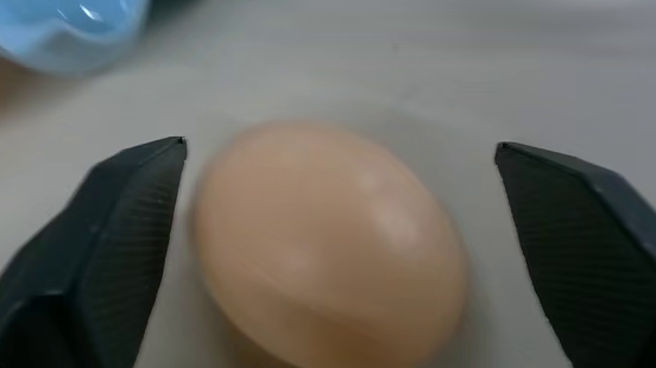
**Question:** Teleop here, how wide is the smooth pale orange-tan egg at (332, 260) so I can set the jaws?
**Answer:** 5.5 centimetres

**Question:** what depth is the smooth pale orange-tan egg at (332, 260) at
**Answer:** 7.7 centimetres

